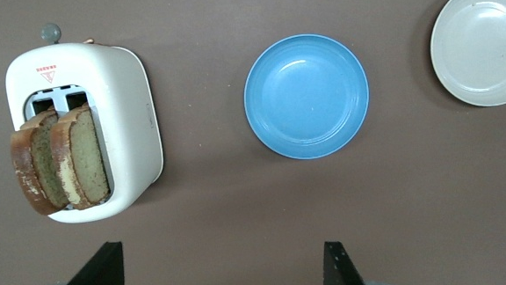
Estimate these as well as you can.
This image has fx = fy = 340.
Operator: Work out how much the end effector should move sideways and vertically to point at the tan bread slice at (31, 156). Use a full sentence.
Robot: Move 20.8 cm left and 1.0 cm up to align with the tan bread slice at (31, 156).
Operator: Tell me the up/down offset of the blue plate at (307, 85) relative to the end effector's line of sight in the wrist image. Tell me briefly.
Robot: Nudge it 8.3 cm up.
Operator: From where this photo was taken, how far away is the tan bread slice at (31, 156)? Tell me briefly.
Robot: Close to 34.3 cm.
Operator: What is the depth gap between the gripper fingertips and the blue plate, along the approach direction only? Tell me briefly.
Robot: The blue plate is 40.2 cm ahead.
